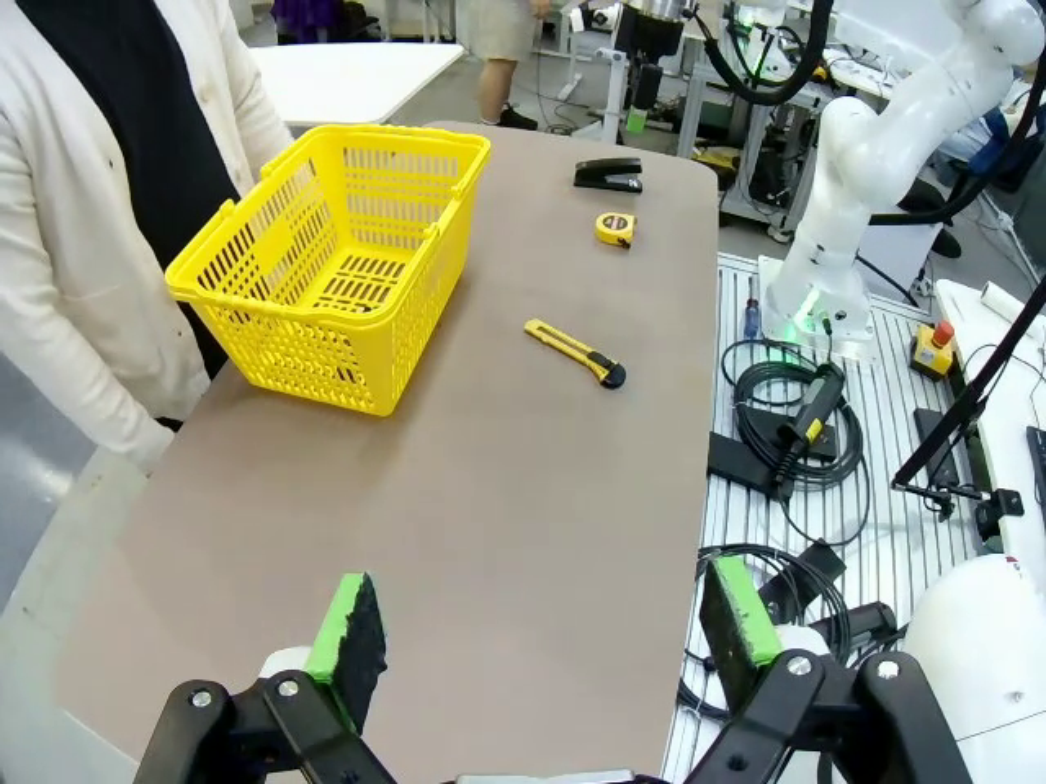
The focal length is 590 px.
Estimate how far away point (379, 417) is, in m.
0.65
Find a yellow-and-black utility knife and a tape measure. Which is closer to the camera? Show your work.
Yellow-and-black utility knife: at (608, 371), depth ≈ 68.9 cm
Tape measure: at (615, 227), depth ≈ 85.8 cm
Compare the depths: 68.9 < 85.8
Closer to the camera: yellow-and-black utility knife
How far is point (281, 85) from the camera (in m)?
1.31
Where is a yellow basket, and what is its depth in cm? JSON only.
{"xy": [321, 278], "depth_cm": 77.7}
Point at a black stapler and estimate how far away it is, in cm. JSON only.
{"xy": [605, 172], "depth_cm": 95.2}
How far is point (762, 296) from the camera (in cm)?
100.9
